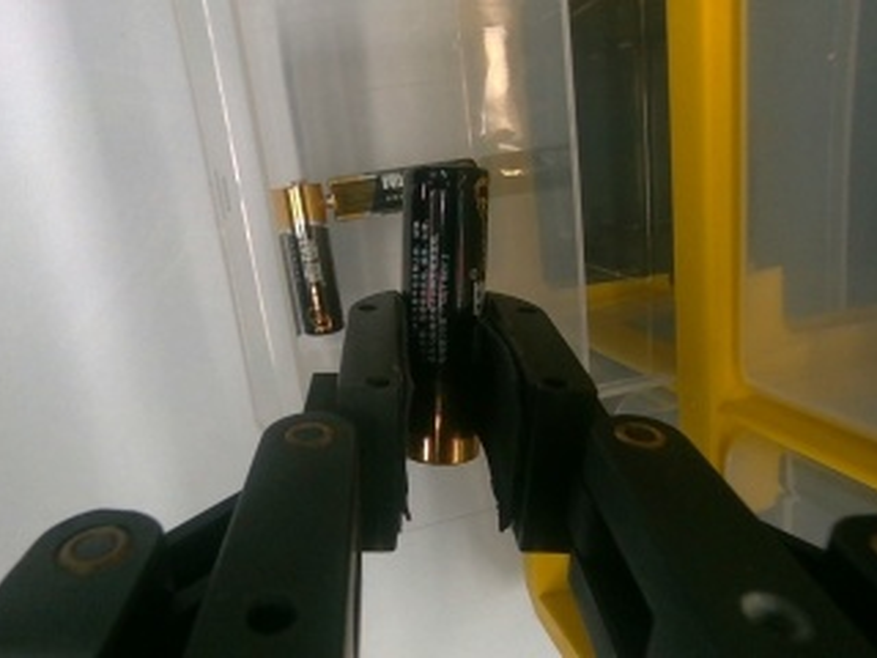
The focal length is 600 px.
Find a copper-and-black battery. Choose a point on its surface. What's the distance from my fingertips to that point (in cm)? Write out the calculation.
Where the fingertips would meet: at (440, 363), depth ≈ 11.2 cm
Copper-and-black battery: at (445, 190), depth ≈ 9.9 cm
Forward = object depth - fingertip depth = 9.9 - 11.2 = -1.3 cm
Right of the fingertips ≈ 0.0 cm
Down from the fingertips ≈ -3.0 cm
Distance = √(forward² + right² + down²) = √((-1.3)² + 0.0² + (-3.0)²) = 3.3 cm
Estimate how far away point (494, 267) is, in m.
0.237
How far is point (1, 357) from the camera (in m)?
0.213
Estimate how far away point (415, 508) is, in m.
0.260
